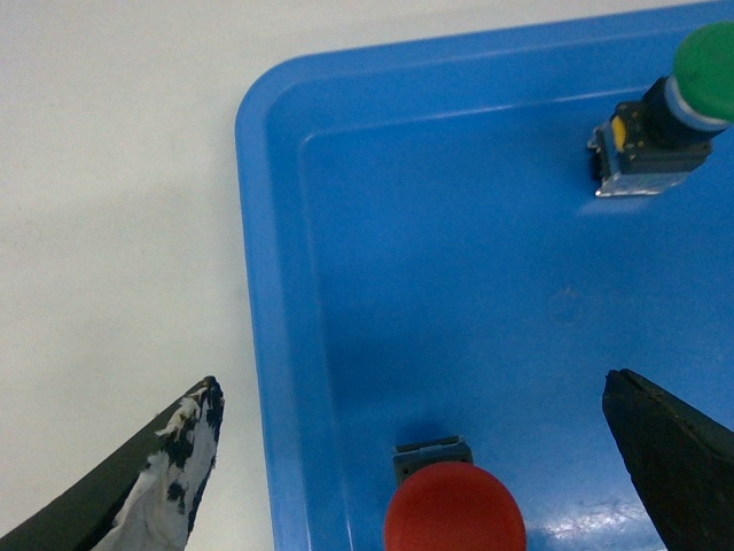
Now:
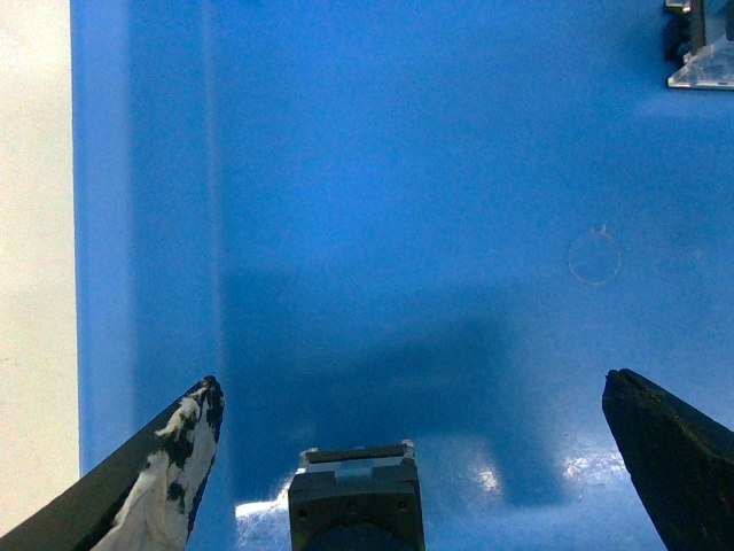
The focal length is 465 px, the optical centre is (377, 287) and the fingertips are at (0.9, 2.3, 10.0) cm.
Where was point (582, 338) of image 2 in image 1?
[563, 361]
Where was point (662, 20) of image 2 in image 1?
[586, 155]
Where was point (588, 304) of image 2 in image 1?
[565, 338]
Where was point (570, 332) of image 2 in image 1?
[555, 357]
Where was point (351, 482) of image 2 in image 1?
[430, 453]
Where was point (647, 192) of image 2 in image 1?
[592, 264]
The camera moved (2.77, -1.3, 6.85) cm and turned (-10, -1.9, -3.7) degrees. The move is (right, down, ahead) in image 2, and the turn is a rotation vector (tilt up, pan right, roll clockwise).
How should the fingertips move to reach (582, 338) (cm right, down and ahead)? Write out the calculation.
Same point in image 1: (563, 361)
Lens distortion: small
Corrected for the turn = (563, 361) rotated by (10, 1.9, 3.7) degrees = (576, 292)
Parallax in y = 292 − 338 = -46 px
Pixels from centre = 292 − 287 = 5 px
Depth = (focal length × move down − pixels from centre × move ahead) ÷ parallax = (465 × (-1.3) − 5 × 6.85) ÷ (-46) = (-604.5 − 34.25) ÷ (-46) = -638.75 ÷ (-46) = 13.9 cm
Right of the camera = (x − centre x) × depth ÷ focal length = (582 − 377) × 13.9 ÷ 465 = 6.1 cm
Down from the camera = (y − centre y) × depth ÷ focal length = (338 − 287) × 13.9 ÷ 465 = 1.5 cm
Offset = (right, down, depth) − fingertips = (6.1, 1.5, 13.9) − (0.9, 2.3, 10.0) = (5.2, -0.8, 3.9) cm
Between the fingers? no
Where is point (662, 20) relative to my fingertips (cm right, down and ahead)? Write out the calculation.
Same point in image 1: (586, 155)
Lens distortion: small
Corrected for the turn = (586, 155) rotated by (10, 1.9, 3.7) degrees = (631, 75)
Parallax in y = 75 − 20 = 55 px
Pixels from centre = 75 − 287 = -212 px
Depth = (focal length × move down − pixels from centre × move ahead) ÷ parallax = (465 × (-1.3) − (-212) × 6.85) ÷ 55 = (-604.5 − (-1452.2)) ÷ 55 = 847.7 ÷ 55 = 15.4 cm
Right of the camera ≈ 9.5 cm
Down from the camera ≈ -9.0 cm
Offset = (right, down, depth) − fingertips = (9.5, -9.0, 15.4) − (0.9, 2.3, 10.0) = (8.6, -11.3, 5.4) cm
Between the fingers? no
